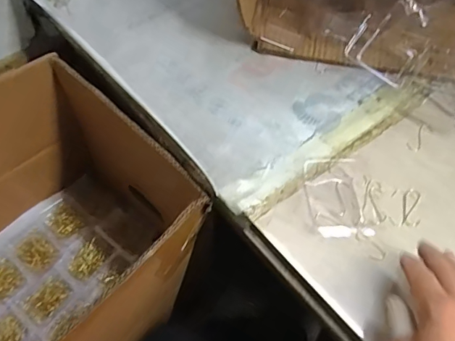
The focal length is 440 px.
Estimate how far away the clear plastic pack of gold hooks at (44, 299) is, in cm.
66.6
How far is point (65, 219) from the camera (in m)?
0.73
